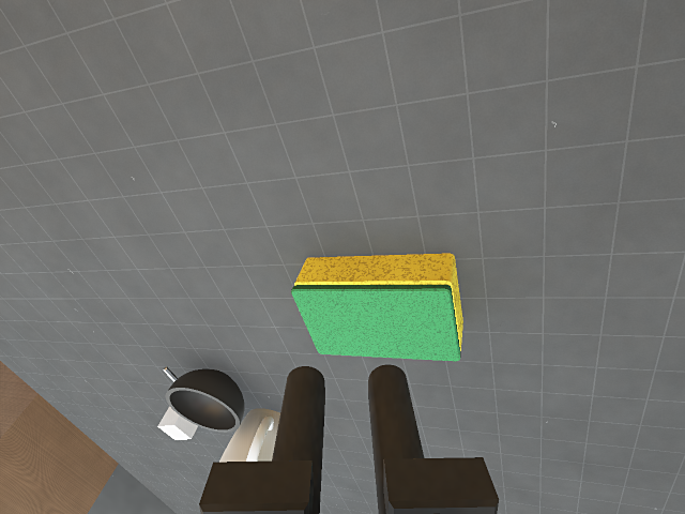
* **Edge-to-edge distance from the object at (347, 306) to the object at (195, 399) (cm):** 14.7
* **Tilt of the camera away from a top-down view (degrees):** 44
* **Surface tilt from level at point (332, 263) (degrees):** 90
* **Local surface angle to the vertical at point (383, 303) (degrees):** 90
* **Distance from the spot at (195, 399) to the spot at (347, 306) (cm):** 27.8
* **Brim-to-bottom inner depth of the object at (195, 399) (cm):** 3.0
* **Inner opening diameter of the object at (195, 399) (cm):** 7.1
